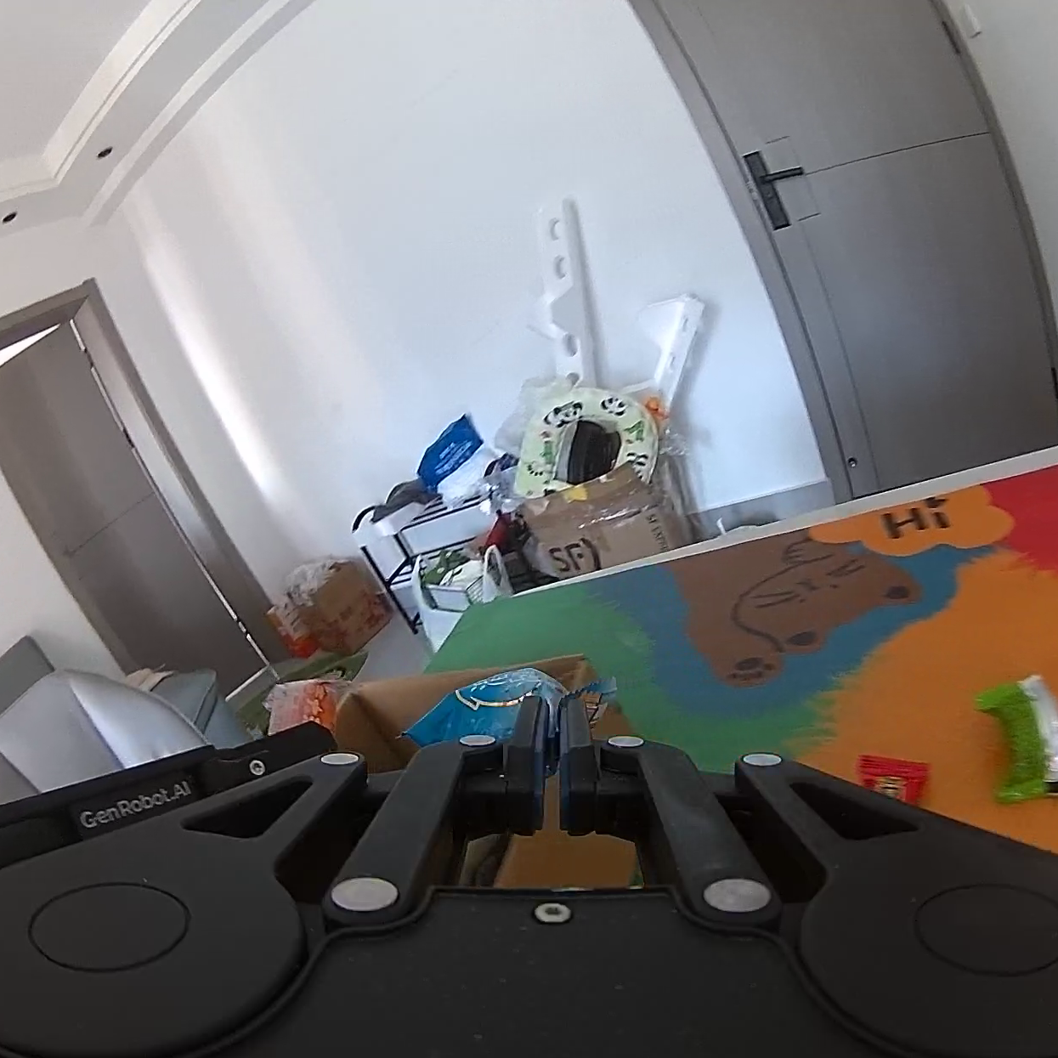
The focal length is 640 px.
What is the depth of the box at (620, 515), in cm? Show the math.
Actual size ≈ 40.7 cm
Opposite edges: (535, 542), (669, 501)
Size in the image = √((669 − 535)² + (542 − 501)²) = 140 px
Distance = focal length × actual size / size in the image = 640 × 40.7 / 140 = 186.1 cm
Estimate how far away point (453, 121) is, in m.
1.559
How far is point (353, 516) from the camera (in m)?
2.463
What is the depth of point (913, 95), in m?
1.154
